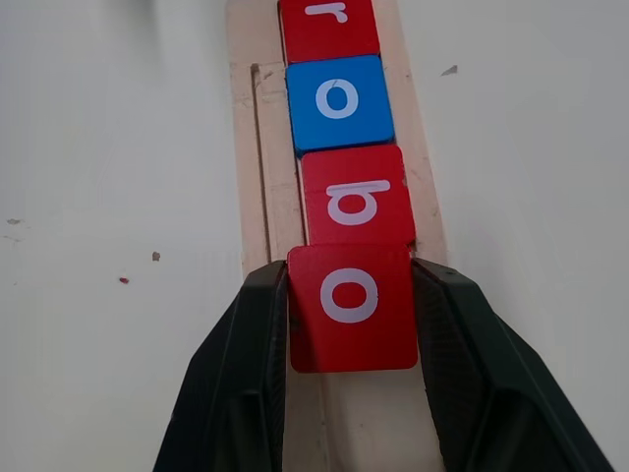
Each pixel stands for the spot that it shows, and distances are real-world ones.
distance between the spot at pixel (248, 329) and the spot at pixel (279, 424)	21 mm
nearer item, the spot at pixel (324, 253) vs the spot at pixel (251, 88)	the spot at pixel (324, 253)
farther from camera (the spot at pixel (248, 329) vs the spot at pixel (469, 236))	the spot at pixel (469, 236)
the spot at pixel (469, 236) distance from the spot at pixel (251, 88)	90 mm
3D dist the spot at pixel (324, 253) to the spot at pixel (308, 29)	76 mm
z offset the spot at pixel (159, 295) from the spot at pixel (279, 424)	59 mm
